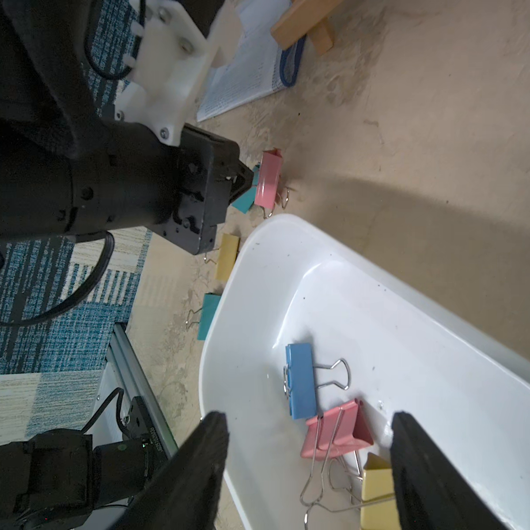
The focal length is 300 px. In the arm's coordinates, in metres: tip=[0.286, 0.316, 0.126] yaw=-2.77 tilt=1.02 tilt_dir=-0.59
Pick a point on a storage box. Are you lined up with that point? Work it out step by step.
Storage box: at (486, 413)
Going straight down, the gripper lands at: (440, 402)
Gap right in the picture ≈ 0.024 m
Gap up in the picture ≈ -0.003 m
Picture right, in the arm's axes = (cos(yaw), sin(yaw)) = (cos(-2.77), sin(-2.77)) = (-0.932, -0.363)
Picture up, in the arm's axes = (-sin(yaw), cos(yaw)) = (0.363, -0.932)
Move = gap right × picture right + gap up × picture up = 0.024 × (-0.932, -0.363) + (-0.003) × (0.363, -0.932) = (-0.023, -0.006) m
Target = tip + move = (0.286, 0.316) + (-0.023, -0.006) = (0.263, 0.310) m
Length of the move = √((-0.023)² + (-0.006)²) = 0.024 m
Lined up (within 0.02 m)? 0.024 ≥ 0.02, so no
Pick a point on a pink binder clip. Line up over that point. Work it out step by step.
Pink binder clip: at (270, 179)
Going straight down, the gripper lands at: (440, 402)
Gap right in the picture ≈ -0.133 m
Gap up in the picture ≈ 0.182 m
Picture right, in the arm's axes = (cos(yaw), sin(yaw)) = (cos(-2.77), sin(-2.77)) = (-0.932, -0.363)
Picture up, in the arm's axes = (-sin(yaw), cos(yaw)) = (0.363, -0.932)
Move = gap right × picture right + gap up × picture up = -0.133 × (-0.932, -0.363) + 0.182 × (0.363, -0.932) = (0.190, -0.121) m
Target = tip + move = (0.286, 0.316) + (0.190, -0.121) = (0.476, 0.195) m
Length of the move = √(0.190² + (-0.121)²) = 0.225 m
Lined up before the move (within 0.02 m)? 0.225 ≥ 0.02, so no
